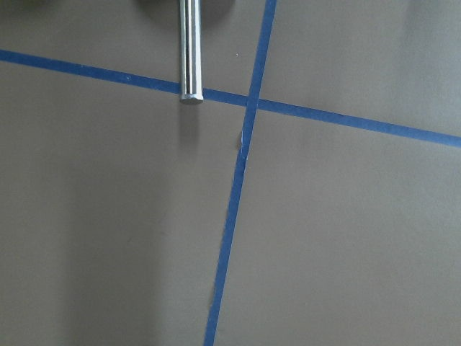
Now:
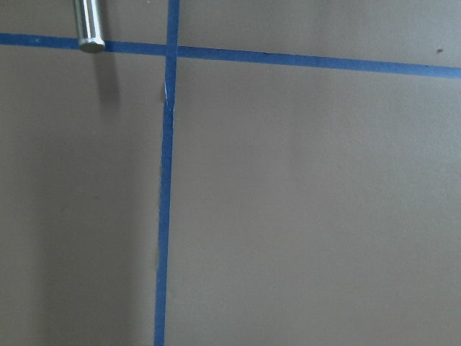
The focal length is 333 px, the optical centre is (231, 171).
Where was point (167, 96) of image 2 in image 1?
[242, 145]
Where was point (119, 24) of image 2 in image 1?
[206, 72]
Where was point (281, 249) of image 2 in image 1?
[330, 303]
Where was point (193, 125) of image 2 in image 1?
[263, 175]
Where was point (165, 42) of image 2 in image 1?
[247, 94]
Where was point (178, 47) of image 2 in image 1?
[259, 100]
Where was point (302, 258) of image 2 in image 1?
[349, 313]
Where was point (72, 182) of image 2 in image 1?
[142, 215]
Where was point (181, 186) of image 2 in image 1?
[243, 231]
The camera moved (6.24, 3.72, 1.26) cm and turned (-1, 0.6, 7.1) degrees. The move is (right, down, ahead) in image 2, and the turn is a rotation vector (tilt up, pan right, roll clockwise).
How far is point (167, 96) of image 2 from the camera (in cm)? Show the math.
In image 1: (242, 145)
Lens distortion: small
With the camera's turn undone = (242, 145) rotated by (1, -0.6, -7.1) degrees = (235, 138)
Parallax in x = 235 - 167 = 68 px
Pixels from centre = 235 - 231 = 4 px
Depth = (focal length × move right - pixels from centre × move ahead) / parallax = (333 × 6.24 - 4 × 1.26) / 68 = (2077.92 - 5.04) / 68 = 2072.88 / 68 = 30.5 cm
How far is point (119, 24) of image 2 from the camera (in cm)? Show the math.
In image 1: (206, 72)
Lens distortion: small
With the camera's turn undone = (206, 72) rotated by (1, -0.6, -7.1) degrees = (190, 70)
Parallax in x = 190 - 119 = 71 px
Pixels from centre = 190 - 231 = -41 px
Depth = (focal length × move right - pixels from centre × move ahead) / parallax = (333 × 6.24 - (-41) × 1.26) / 71 = (2077.92 - (-51.66)) / 71 = 2129.58 / 71 = 30.0 cm
